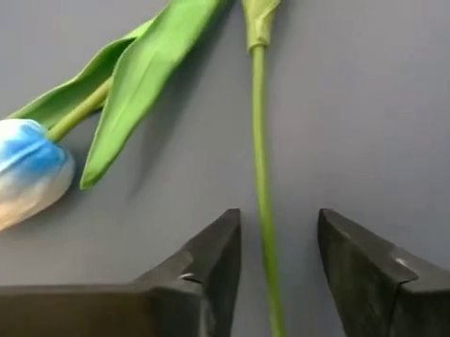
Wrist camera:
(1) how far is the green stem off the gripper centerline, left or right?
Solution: Left 6 millimetres.
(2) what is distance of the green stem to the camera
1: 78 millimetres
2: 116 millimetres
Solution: 2: 116 millimetres
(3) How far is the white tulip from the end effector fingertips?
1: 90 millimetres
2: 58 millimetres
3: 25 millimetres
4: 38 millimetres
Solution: 1: 90 millimetres
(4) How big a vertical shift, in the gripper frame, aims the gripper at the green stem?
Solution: Up 13 millimetres.
